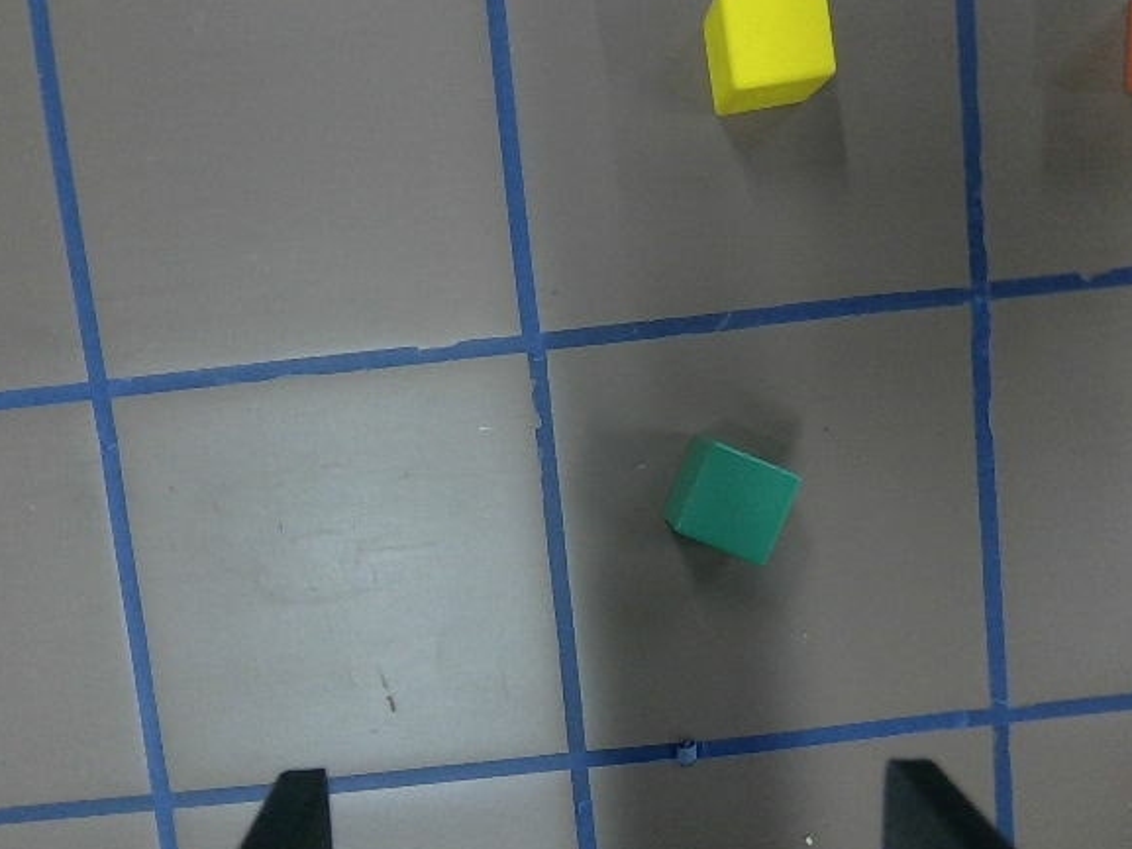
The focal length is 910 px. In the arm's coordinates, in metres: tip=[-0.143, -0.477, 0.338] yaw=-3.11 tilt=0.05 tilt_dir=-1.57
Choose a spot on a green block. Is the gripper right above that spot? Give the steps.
Green block: at (730, 499)
Spot straight below the gripper: (556, 523)
Gap right in the picture ≈ 0.085 m
Gap up in the picture ≈ 0.017 m
Picture right, in the arm's axes = (cos(yaw), sin(yaw)) = (cos(-3.11), sin(-3.11)) = (-1.000, -0.032)
Picture up, in the arm's axes = (-sin(yaw), cos(yaw)) = (0.032, -1.000)
Move = gap right · picture right + gap up · picture up = 0.085 · (-1.000, -0.032) + 0.017 · (0.032, -1.000) = (-0.084, -0.020) m
Goal = tip + move = (-0.143, -0.477) + (-0.084, -0.020) = (-0.227, -0.497) m
Distance to move = √((-0.084)² + (-0.020)²) = 0.086 m
Lined up (within 0.02 m)? 0.086 ≥ 0.02, so no
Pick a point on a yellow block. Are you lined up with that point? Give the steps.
Yellow block: at (766, 32)
Spot straight below the gripper: (556, 523)
Gap right in the picture ≈ 0.103 m
Gap up in the picture ≈ 0.238 m
Picture right, in the arm's axes = (cos(yaw), sin(yaw)) = (cos(-3.11), sin(-3.11)) = (-1.000, -0.032)
Picture up, in the arm's axes = (-sin(yaw), cos(yaw)) = (0.032, -1.000)
Move = gap right · picture right + gap up · picture up = 0.103 · (-1.000, -0.032) + 0.238 · (0.032, -1.000) = (-0.095, -0.241) m
Goal = tip + move = (-0.143, -0.477) + (-0.095, -0.241) = (-0.238, -0.718) m
Distance to move = √((-0.095)² + (-0.241)²) = 0.259 m
Lined up (within 0.02 m)? 0.259 ≥ 0.02, so no
